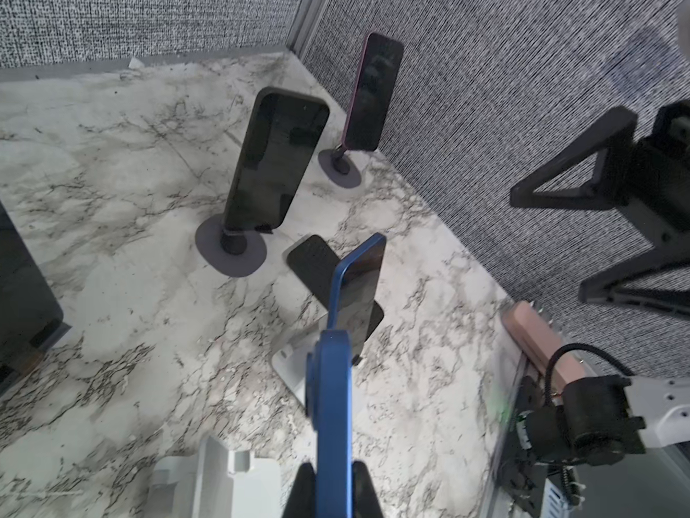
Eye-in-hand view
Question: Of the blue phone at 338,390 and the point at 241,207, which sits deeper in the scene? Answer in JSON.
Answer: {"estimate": "point at 241,207"}

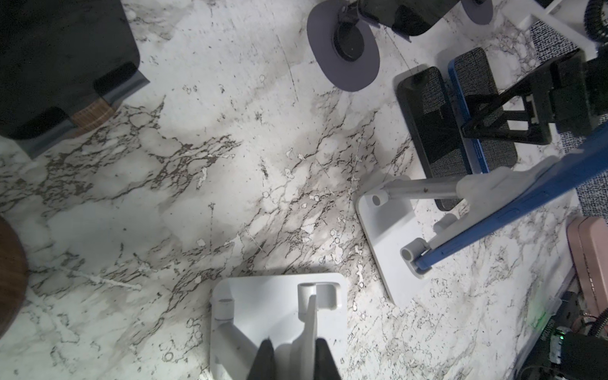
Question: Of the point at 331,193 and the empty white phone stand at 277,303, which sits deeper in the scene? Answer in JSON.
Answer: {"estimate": "point at 331,193"}

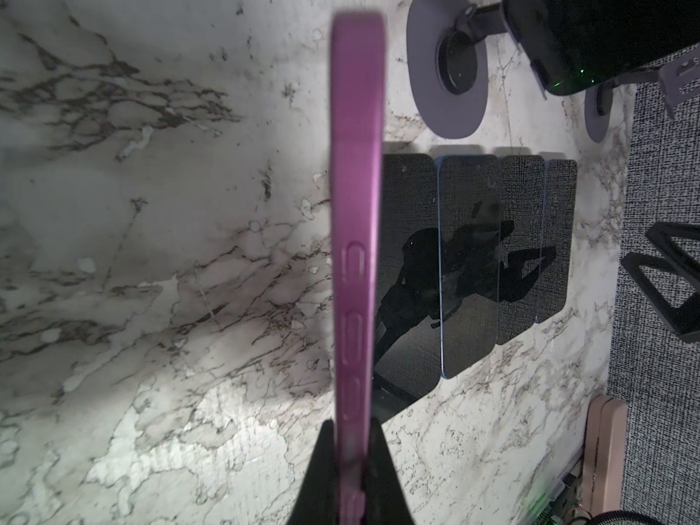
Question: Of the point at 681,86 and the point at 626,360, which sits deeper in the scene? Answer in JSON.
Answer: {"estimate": "point at 626,360"}

